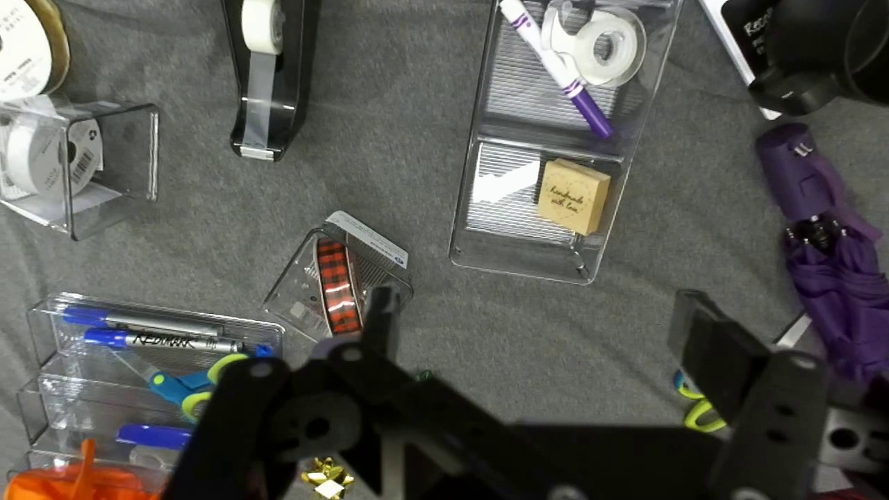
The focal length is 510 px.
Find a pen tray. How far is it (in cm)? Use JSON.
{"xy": [529, 126], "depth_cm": 43.9}
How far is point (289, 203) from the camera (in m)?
0.484
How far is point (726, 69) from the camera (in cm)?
41.4
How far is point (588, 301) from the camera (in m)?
0.515
